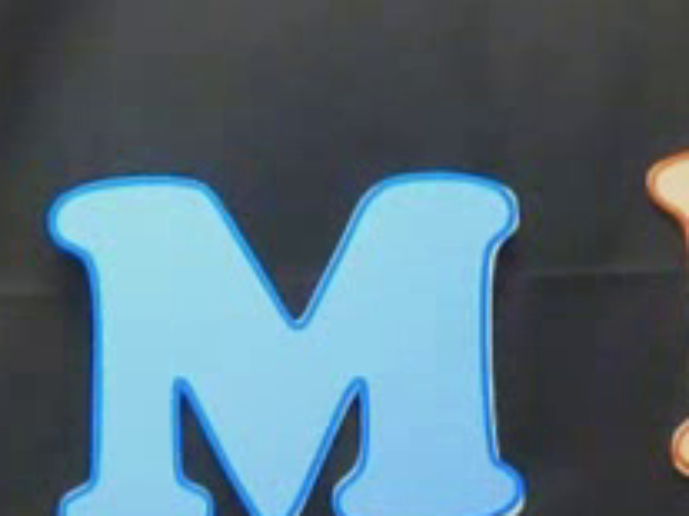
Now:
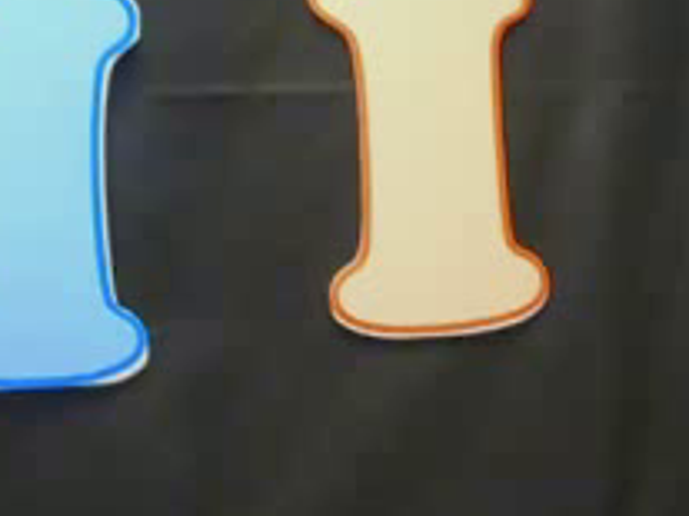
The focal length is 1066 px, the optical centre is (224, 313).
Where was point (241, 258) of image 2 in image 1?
[598, 416]
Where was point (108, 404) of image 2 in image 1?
out of view
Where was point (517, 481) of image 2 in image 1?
out of view
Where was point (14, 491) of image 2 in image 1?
out of view
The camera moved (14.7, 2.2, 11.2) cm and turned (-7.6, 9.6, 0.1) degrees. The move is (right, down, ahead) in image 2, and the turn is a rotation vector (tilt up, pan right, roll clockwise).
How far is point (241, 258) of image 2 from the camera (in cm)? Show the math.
Match in image 1: (598, 416)
Lens distortion: too large to triangulate
Estimated depth: about 69.8 cm
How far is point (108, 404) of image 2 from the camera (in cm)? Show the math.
Match in image 1: out of view, so can't triangulate
Estimated depth: about 68.6 cm
